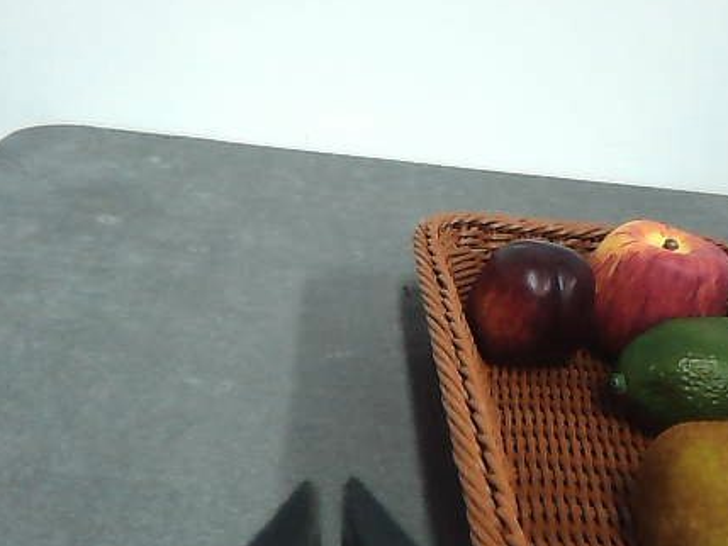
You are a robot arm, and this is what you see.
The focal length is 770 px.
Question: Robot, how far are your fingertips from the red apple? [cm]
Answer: 30.4 cm from the fingertips.

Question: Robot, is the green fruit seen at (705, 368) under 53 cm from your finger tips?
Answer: yes

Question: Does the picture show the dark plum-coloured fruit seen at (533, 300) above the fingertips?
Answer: Yes.

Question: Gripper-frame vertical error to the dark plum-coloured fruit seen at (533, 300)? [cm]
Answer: The gripper should go 5.2 cm down.

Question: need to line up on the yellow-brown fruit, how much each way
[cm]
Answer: That's 13.2 cm right and 8.2 cm down.

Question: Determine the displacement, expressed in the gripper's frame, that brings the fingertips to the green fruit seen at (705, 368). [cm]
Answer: Move the gripper 16.0 cm right, 6.7 cm down and 20.2 cm forward.

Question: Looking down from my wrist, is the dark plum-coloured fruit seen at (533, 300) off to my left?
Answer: no

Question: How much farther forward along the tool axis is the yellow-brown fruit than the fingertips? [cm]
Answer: The yellow-brown fruit: 11.6 cm.

